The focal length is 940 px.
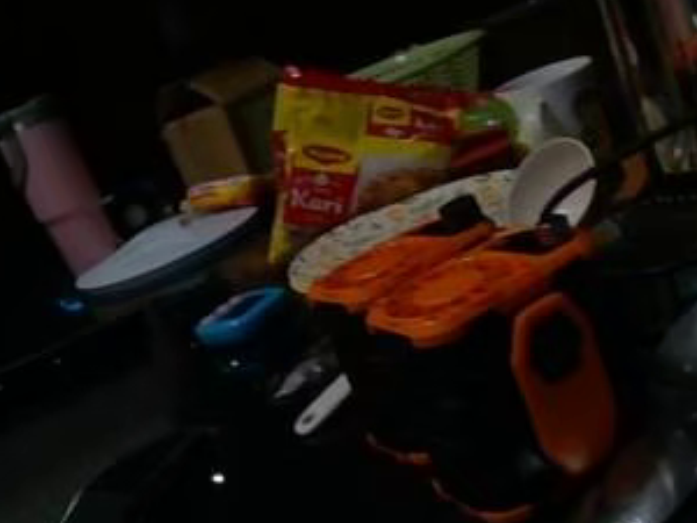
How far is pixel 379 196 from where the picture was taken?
0.630 m

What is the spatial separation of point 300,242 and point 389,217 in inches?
4.32

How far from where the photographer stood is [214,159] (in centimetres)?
90.1

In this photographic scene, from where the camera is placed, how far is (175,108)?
93.6 cm

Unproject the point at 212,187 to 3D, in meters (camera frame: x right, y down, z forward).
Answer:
(-0.126, -0.069, 0.898)

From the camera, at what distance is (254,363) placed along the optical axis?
61.0 cm

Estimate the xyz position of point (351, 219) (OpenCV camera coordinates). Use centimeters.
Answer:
(0.3, -2.6, 60.1)

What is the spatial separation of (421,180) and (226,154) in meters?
0.309

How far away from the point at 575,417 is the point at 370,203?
0.324 m

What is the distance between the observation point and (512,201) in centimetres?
52.5

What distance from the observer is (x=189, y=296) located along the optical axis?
81.5 cm

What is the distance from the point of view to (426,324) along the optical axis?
1.037 feet

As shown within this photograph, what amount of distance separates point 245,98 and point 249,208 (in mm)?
102

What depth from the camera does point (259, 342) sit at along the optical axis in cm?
61.2

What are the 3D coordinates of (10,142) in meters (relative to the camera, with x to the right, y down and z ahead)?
(-0.319, -0.111, 0.924)

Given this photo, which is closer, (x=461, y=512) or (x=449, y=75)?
(x=461, y=512)

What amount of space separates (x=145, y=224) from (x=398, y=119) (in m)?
0.408

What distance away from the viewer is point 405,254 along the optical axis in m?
0.399

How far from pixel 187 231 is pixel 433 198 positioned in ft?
1.282
